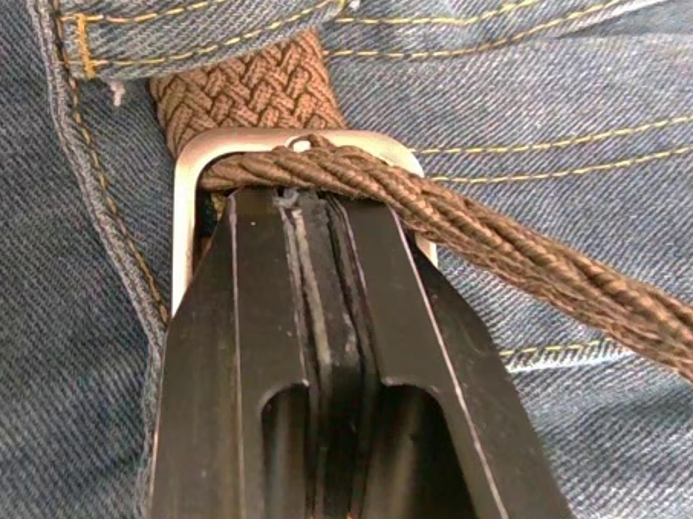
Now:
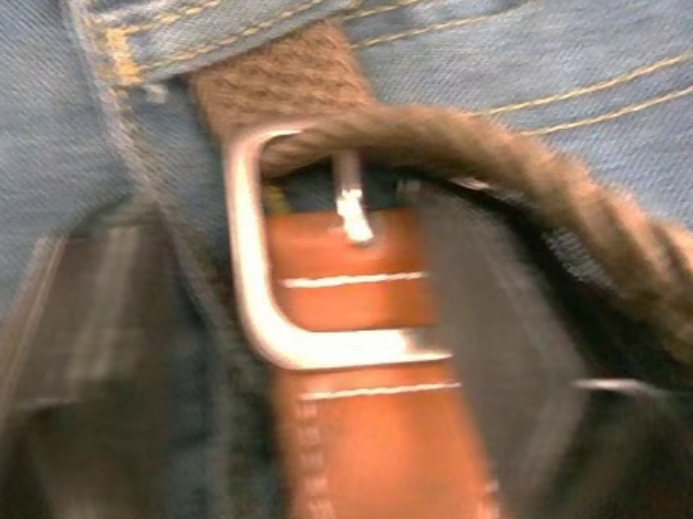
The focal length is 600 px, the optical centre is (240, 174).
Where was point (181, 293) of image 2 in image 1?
on the gripper
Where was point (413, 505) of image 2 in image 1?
out of view
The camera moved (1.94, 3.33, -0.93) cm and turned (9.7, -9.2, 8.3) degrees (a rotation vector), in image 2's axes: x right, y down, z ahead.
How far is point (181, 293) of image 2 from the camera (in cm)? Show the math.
Same point in image 1: it moves with the camera, so can't triangulate
Depth by eye ≈ 9.9 cm
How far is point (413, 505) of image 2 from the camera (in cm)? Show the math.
Same point in image 1: out of view, so can't triangulate
Depth by eye ≈ 8.3 cm
